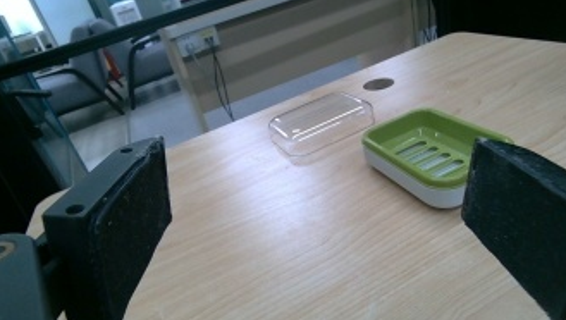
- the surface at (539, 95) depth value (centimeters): 46
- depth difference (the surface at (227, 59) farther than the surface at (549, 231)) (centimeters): 127
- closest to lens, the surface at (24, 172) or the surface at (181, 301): surface at (181, 301)
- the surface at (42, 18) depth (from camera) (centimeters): 351
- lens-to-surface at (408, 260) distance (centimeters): 29
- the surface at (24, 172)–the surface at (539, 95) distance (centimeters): 133
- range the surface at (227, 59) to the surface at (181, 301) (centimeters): 114
